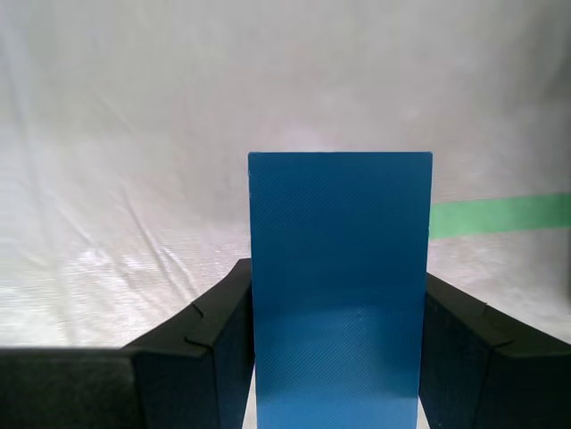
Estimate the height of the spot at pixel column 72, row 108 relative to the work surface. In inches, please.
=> 0.0
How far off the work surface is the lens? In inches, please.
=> 7.2
